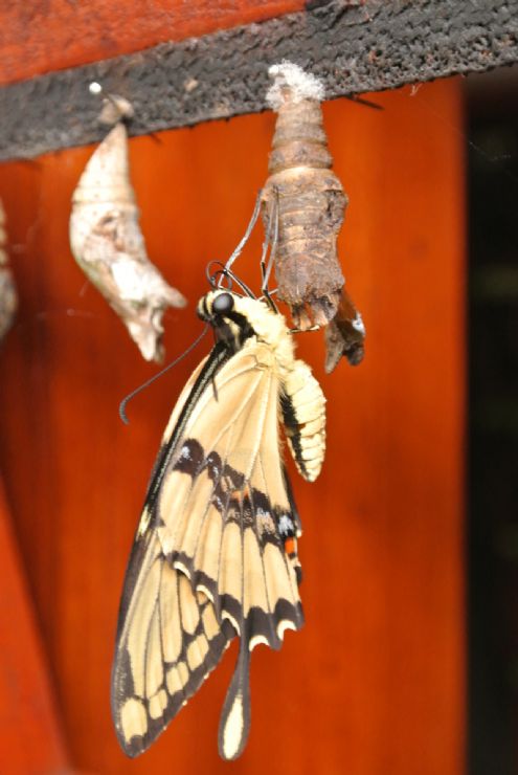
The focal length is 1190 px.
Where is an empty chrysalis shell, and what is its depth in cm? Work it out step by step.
Location: (302, 200)
Edge pixels: (292, 64), (313, 324)
Span in the image = sqrt((313 - 292)^2 + (324 - 64)^2) = 261 px
True span ≈ 3.5 cm
Depth = focal length * true span / span in the image = 1190 * 3.5 / 261 = 16.0 cm
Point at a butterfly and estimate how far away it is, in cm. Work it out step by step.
Location: (217, 527)
Edge pixels: (137, 753), (267, 305)
Span in the image = sqrt((267 - 137)^2 + (753 - 305)^2) = 466 px
True span ≈ 6.8 cm
Depth = focal length * true span / span in the image = 1190 * 6.8 / 466 = 17.4 cm
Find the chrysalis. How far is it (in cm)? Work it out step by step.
Location: (118, 240)
Edge pixels: (106, 102), (145, 359)
Span in the image = sqrt((145 - 106)^2 + (359 - 102)^2) = 260 px
True span ≈ 4.2 cm
Depth = focal length * true span / span in the image = 1190 * 4.2 / 260 = 19.2 cm
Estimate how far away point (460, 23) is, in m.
0.159
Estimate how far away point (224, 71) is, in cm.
17.9
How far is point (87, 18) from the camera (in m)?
0.194
